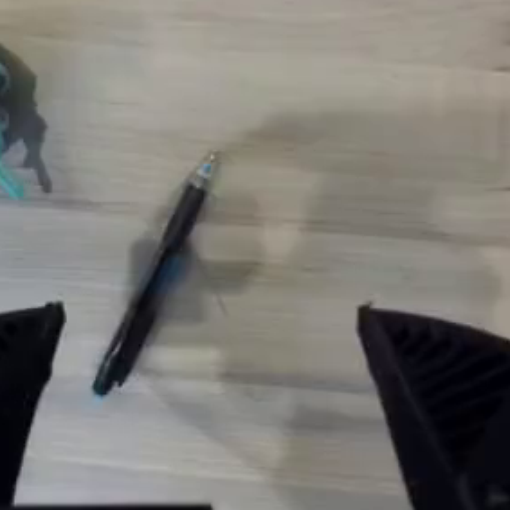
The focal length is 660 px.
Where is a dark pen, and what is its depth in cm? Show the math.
Pixel: (137, 319)
Endpoints: (103, 395), (216, 154)
Size in pixels = sqrt((216 - 103)^2 + (395 - 154)^2) = 266 px
Real size ≈ 14.8 cm
Distance from the camera = focal length * real size / size in pixels = 660 * 14.8 / 266 = 36.7 cm
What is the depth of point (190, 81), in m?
0.353
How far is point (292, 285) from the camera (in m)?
0.365
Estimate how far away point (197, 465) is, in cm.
38.0
